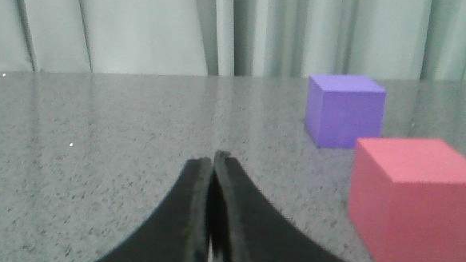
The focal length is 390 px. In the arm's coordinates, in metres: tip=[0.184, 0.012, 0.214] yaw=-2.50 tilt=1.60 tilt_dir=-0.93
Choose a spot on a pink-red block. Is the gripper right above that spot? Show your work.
Pink-red block: pixel (408, 182)
Going straight down, the gripper lands: below the picture
Gap right in the picture ≈ 0.115 m
Gap up in the picture ≈ 0.096 m
Picture right, in the arm's axes = (cos(yaw), sin(yaw)) = (cos(-2.50), sin(-2.50)) = (-0.801, -0.598)
Picture up, in the arm's axes = (-sin(yaw), cos(yaw)) = (0.598, -0.801)
Move = gap right × picture right + gap up × picture up = 0.115 × (-0.801, -0.598) + 0.096 × (0.598, -0.801) = (-0.035, -0.146) m
Target = tip + move = (0.184, 0.012) + (-0.035, -0.146) = (0.149, -0.134) m
Distance to move = √((-0.035)² + (-0.146)²) = 0.150 m
Lined up (within 0.02 m)? 0.150 ≥ 0.02, so no
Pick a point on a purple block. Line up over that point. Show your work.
Purple block: pixel (346, 103)
Going straight down, the gripper lands: below the picture
Gap right in the picture ≈ 0.138 m
Gap up in the picture ≈ 0.260 m
Picture right, in the arm's axes = (cos(yaw), sin(yaw)) = (cos(-2.50), sin(-2.50)) = (-0.801, -0.598)
Picture up, in the arm's axes = (-sin(yaw), cos(yaw)) = (0.598, -0.801)
Move = gap right × picture right + gap up × picture up = 0.138 × (-0.801, -0.598) + 0.260 × (0.598, -0.801) = (0.045, -0.291) m
Target = tip + move = (0.184, 0.012) + (0.045, -0.291) = (0.229, -0.279) m
Distance to move = √(0.045² + (-0.291)²) = 0.294 m
Lined up already (within 0.02 m)? 0.294 ≥ 0.02, so no
